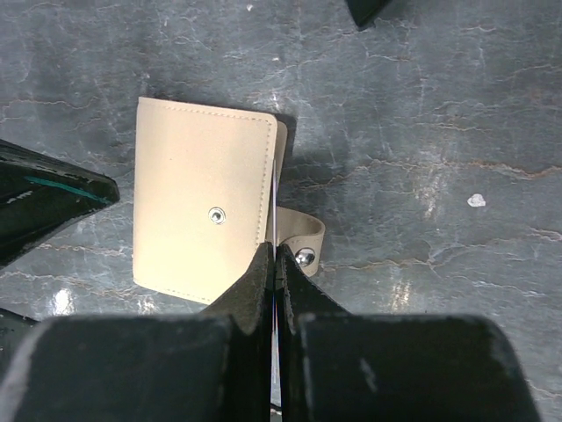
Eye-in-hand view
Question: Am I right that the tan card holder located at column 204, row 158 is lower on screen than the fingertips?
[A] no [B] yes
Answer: A

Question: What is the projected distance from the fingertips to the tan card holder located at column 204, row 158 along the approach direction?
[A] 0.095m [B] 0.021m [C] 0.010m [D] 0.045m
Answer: D

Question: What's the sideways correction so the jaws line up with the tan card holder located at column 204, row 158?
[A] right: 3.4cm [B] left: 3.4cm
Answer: B

